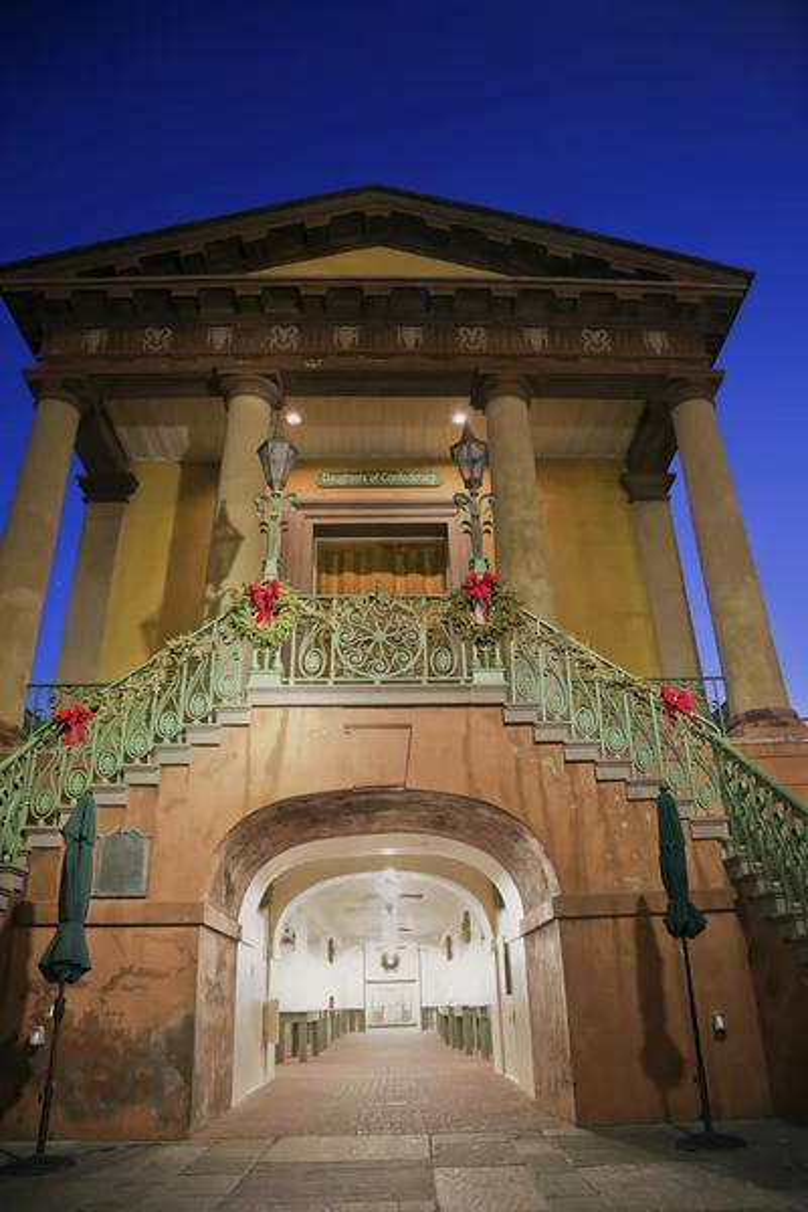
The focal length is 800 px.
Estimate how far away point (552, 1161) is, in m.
5.71
